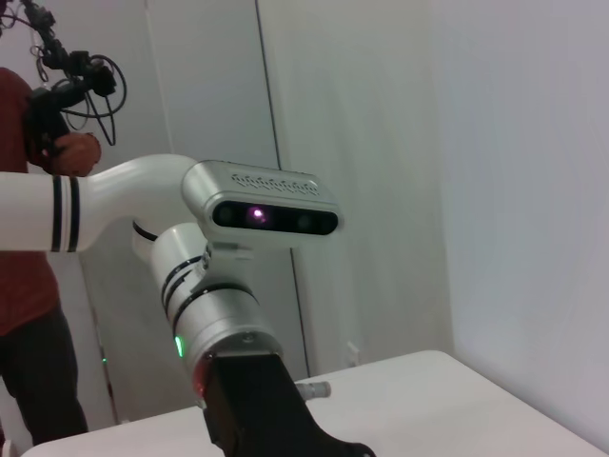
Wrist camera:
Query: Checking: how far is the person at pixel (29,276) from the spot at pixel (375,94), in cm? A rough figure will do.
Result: The distance is about 84 cm.
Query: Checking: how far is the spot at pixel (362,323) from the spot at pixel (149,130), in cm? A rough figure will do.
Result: The distance is about 84 cm.
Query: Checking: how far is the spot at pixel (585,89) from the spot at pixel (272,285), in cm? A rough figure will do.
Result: The distance is about 137 cm.
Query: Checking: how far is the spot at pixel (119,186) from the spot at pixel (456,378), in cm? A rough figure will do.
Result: The distance is about 53 cm.
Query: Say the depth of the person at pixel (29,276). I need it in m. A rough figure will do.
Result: About 1.25 m from the camera.
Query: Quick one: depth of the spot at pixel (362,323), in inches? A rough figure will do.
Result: 59 in from the camera.
